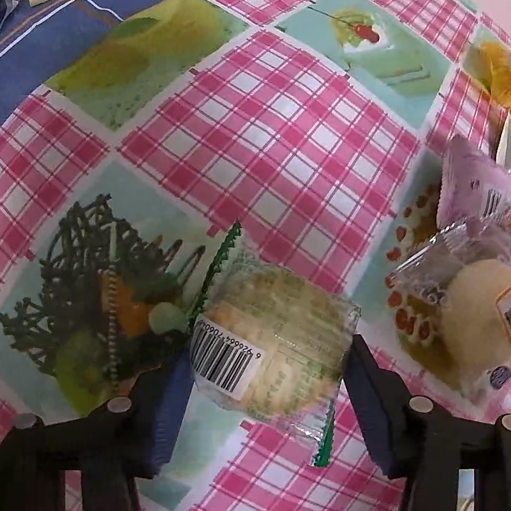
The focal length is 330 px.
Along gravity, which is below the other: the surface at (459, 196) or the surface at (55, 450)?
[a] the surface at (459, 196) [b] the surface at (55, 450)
[a] the surface at (459, 196)
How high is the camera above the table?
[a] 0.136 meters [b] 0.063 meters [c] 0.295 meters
[a] 0.136 meters
